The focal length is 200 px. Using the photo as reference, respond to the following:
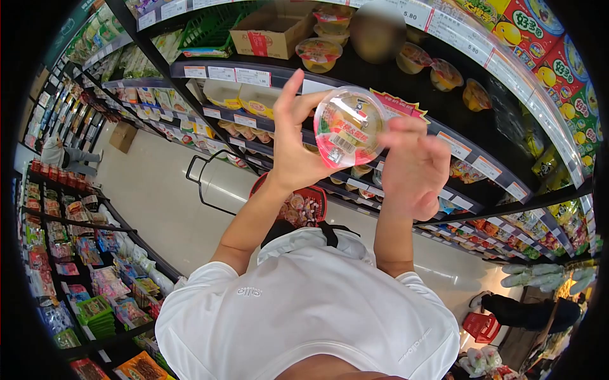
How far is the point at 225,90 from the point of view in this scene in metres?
0.613

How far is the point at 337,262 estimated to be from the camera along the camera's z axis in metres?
0.347

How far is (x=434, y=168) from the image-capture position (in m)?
0.174

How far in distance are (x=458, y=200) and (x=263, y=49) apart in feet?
2.461

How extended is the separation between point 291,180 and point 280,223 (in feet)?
2.506

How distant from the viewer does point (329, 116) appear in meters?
0.198

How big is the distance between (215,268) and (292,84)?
301 millimetres

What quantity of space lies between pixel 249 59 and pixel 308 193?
3.368 feet

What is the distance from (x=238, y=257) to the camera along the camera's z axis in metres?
0.334

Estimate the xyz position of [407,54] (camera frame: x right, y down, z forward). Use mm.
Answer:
(205, -291, 302)

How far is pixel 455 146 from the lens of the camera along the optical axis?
1.067ft

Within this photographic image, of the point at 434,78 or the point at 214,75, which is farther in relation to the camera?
the point at 214,75

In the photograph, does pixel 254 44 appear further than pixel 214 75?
No

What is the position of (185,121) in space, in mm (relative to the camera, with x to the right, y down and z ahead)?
(-761, -416, 945)

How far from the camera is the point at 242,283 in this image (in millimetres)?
251

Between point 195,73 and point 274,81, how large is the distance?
0.809 ft

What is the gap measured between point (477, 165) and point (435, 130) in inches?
5.73

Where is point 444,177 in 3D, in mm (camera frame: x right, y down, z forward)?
(140, -14, 171)

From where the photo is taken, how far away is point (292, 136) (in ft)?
0.649

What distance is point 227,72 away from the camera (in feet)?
1.213
